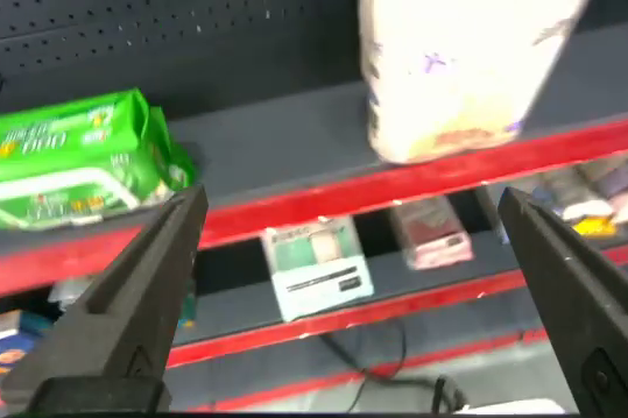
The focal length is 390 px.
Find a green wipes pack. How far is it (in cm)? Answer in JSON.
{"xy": [66, 163], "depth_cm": 30.3}
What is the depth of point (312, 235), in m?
0.699
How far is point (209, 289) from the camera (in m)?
0.749
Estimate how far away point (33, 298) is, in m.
0.680
